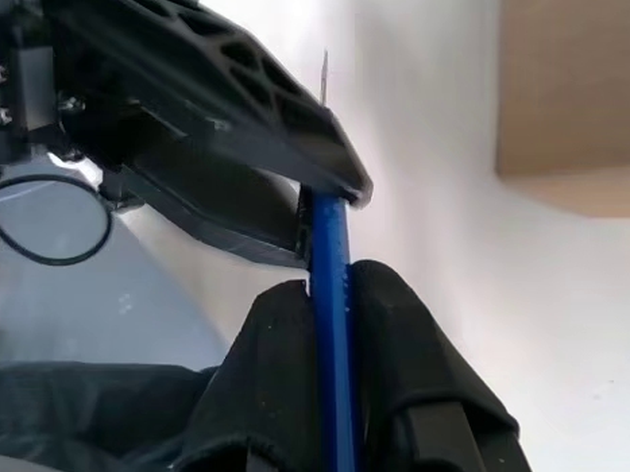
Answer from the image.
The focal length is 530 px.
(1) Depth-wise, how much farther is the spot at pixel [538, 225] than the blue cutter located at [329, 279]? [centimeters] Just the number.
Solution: 6.7
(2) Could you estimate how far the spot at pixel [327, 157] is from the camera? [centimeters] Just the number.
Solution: 10.0
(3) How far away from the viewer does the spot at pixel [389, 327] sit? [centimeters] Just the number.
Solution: 7.1
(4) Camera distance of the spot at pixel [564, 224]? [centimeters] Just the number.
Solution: 14.5
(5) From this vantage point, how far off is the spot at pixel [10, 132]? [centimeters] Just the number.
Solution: 11.4
